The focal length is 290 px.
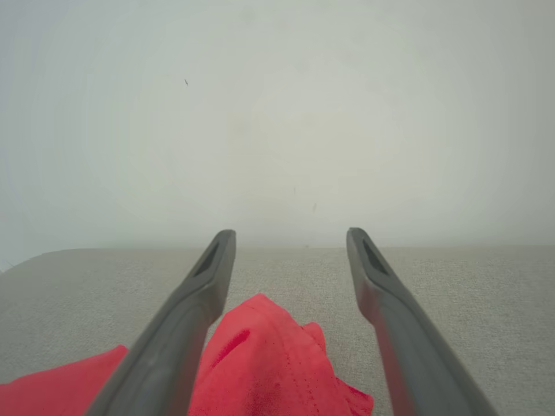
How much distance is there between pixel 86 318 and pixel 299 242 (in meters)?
0.359

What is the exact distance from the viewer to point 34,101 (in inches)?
24.78

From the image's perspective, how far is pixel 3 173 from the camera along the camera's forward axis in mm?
754

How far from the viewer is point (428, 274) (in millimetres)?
290

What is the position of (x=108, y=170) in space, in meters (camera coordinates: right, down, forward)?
(-0.362, -0.080, 0.642)

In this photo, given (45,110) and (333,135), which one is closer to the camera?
(333,135)

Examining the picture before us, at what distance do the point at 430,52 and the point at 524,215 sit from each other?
0.297 metres

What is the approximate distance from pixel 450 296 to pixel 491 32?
350mm

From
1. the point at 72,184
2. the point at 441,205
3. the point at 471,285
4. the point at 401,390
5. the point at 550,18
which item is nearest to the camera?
the point at 401,390

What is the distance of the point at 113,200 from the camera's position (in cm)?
67.5

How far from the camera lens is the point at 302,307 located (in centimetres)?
28.5

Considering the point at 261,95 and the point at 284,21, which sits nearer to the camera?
the point at 284,21

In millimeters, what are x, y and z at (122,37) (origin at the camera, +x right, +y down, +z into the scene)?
(-262, -290, 516)

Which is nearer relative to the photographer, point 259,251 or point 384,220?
point 259,251

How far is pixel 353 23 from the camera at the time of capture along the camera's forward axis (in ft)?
1.318

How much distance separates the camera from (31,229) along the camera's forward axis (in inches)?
32.10

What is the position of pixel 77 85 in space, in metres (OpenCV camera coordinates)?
(-0.384, -0.236, 0.582)

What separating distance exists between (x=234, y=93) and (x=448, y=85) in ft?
1.080

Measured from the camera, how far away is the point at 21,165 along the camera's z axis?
28.37 inches

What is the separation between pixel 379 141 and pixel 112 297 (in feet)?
1.466

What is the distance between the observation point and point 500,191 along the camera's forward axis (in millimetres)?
417

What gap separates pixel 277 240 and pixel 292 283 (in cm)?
25.8

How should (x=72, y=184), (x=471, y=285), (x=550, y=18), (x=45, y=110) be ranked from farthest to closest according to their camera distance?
(x=72, y=184) → (x=45, y=110) → (x=550, y=18) → (x=471, y=285)
